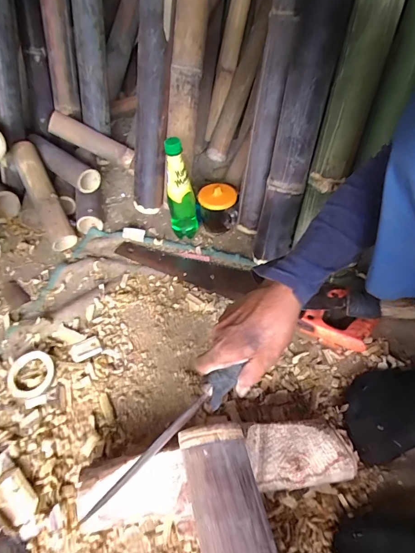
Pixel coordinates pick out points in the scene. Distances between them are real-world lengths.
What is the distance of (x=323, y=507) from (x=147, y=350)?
327 millimetres

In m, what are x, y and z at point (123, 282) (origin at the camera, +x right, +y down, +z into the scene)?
(-0.160, 0.011, 0.653)

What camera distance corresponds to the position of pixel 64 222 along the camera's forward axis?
0.735m

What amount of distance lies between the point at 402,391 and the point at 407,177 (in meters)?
0.346

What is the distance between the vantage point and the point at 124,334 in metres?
0.597

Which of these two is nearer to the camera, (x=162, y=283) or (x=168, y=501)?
(x=168, y=501)

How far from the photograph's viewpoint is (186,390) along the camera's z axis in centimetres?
53.4

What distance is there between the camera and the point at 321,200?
1.964ft

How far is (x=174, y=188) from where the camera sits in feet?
2.094

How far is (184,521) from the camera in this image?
398mm

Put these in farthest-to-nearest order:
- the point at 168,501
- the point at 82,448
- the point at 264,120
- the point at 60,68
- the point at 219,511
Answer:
the point at 60,68 > the point at 264,120 > the point at 82,448 > the point at 168,501 > the point at 219,511

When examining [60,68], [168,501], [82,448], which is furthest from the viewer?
[60,68]

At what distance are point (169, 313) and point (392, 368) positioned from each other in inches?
14.65

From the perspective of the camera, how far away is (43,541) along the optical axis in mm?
412

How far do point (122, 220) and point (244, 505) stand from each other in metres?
0.616

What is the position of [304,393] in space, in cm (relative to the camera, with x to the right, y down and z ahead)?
(14.7, 17.7, 52.5)

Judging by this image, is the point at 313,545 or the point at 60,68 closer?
the point at 313,545

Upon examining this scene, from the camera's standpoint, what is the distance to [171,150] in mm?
588

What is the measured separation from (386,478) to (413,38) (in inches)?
23.39

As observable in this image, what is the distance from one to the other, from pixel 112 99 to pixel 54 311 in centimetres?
70.1

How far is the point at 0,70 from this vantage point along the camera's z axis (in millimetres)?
720

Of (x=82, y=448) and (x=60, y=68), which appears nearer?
(x=82, y=448)

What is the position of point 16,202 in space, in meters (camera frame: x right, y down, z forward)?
(-0.445, -0.172, 0.784)
